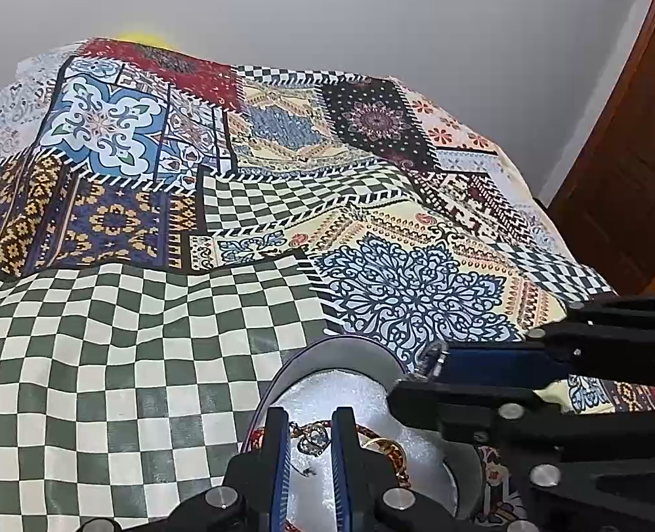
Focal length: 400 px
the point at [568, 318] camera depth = 146 mm.
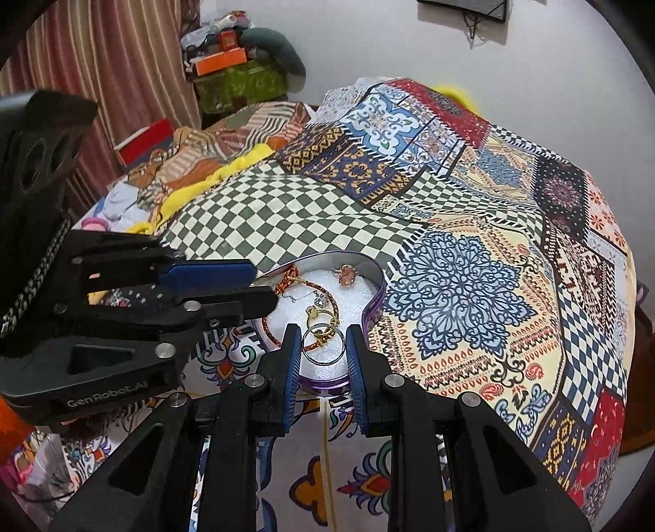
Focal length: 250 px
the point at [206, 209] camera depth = 270 mm.
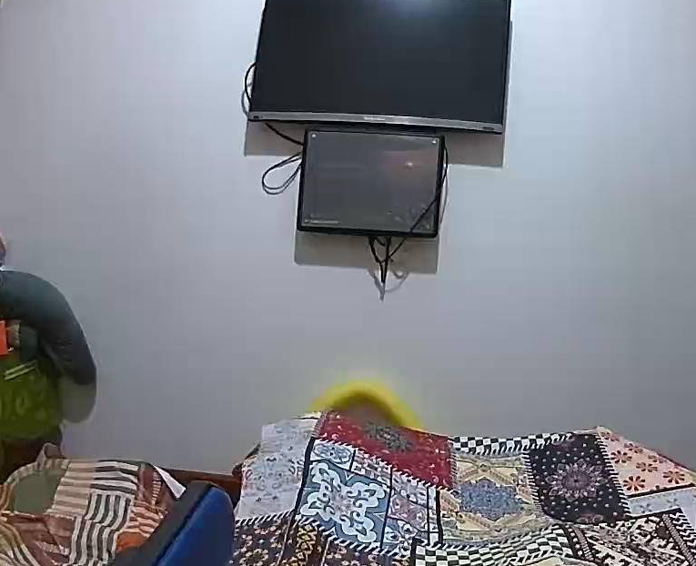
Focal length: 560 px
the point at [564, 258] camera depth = 1577 mm.
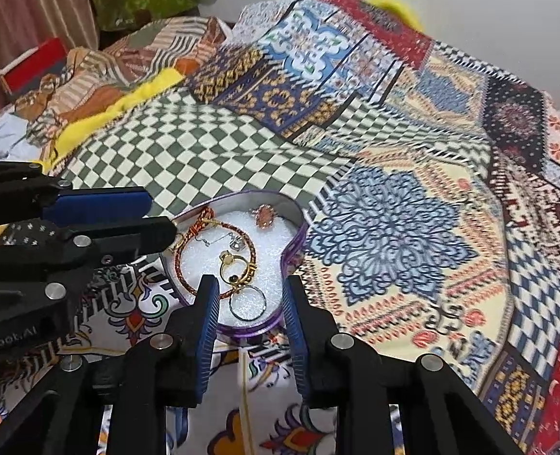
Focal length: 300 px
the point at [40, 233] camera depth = 219 mm.
